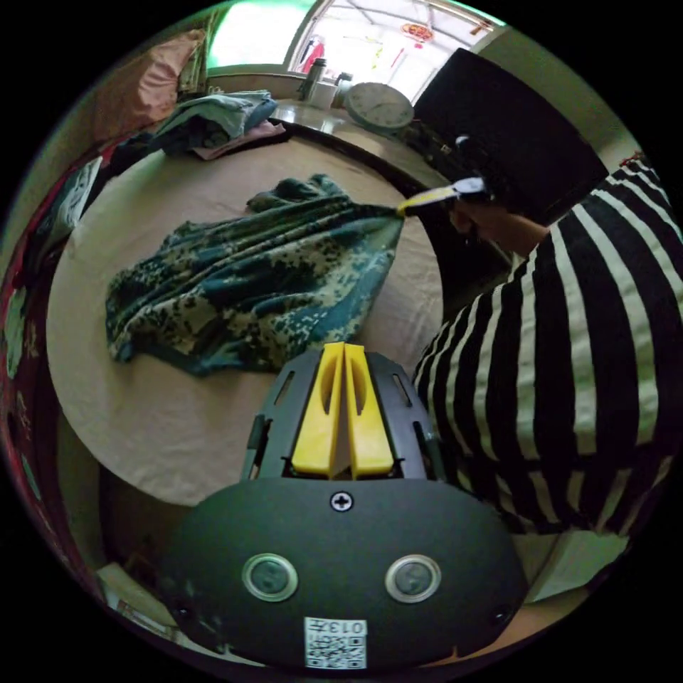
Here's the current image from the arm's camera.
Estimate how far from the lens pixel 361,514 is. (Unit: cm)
The range from the camera to pixel 361,514 is 4.2 cm.

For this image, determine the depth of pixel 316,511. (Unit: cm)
The scene depth at pixel 316,511 is 4.3 cm.

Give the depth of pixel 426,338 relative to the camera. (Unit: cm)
Pixel 426,338 is at a depth of 43.2 cm.

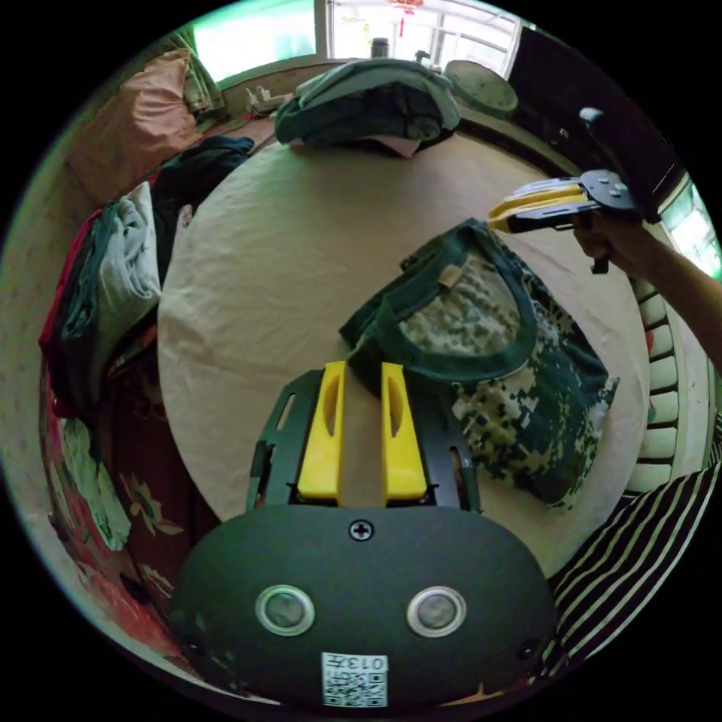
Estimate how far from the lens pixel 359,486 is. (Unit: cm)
The range from the camera to pixel 359,486 is 17.7 cm.

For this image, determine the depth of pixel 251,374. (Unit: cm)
The scene depth at pixel 251,374 is 19.6 cm.

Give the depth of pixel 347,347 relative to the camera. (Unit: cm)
Pixel 347,347 is at a depth of 20.2 cm.

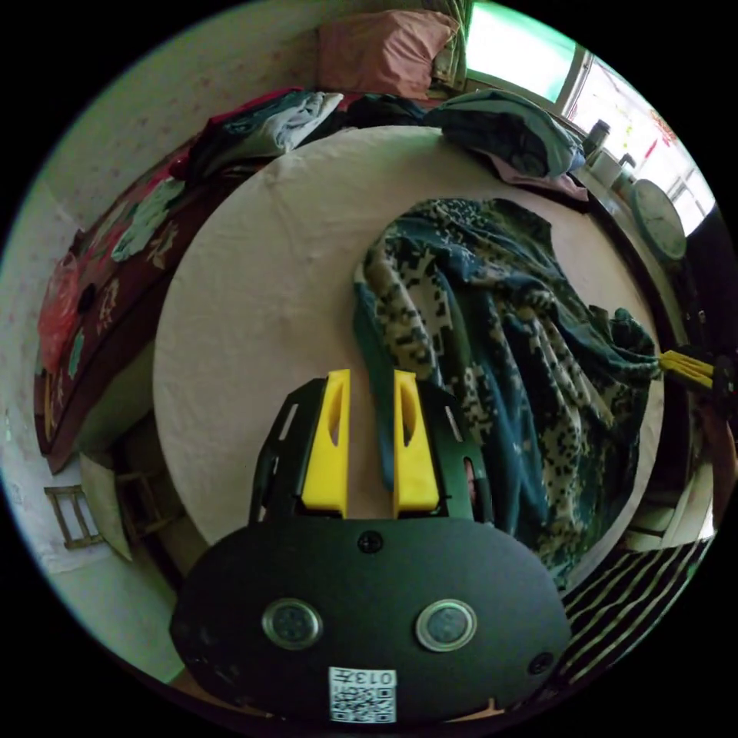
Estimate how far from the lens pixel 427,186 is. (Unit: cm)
The range from the camera to pixel 427,186 is 27.4 cm.

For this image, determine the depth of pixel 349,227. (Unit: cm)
The scene depth at pixel 349,227 is 24.9 cm.

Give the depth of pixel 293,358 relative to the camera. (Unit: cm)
Pixel 293,358 is at a depth of 20.7 cm.

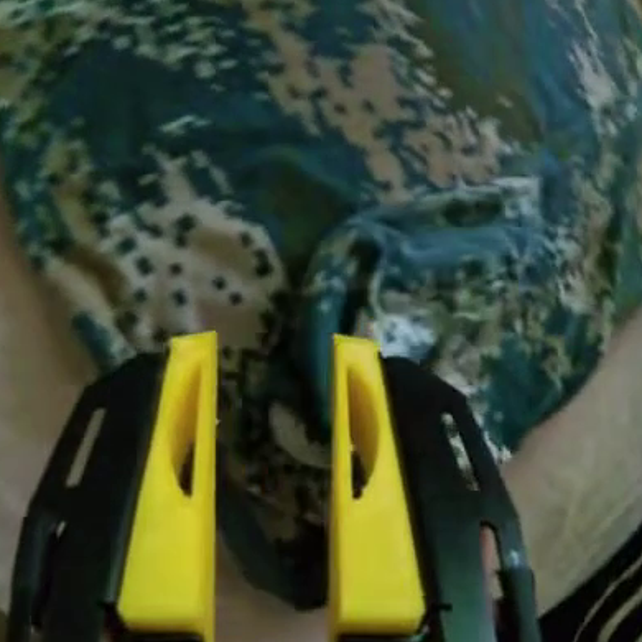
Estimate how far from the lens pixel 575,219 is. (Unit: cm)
The range from the camera to pixel 575,219 is 33.8 cm.

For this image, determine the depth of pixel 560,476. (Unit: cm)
The scene depth at pixel 560,476 is 35.3 cm.

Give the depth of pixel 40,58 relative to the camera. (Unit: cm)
Pixel 40,58 is at a depth of 18.6 cm.

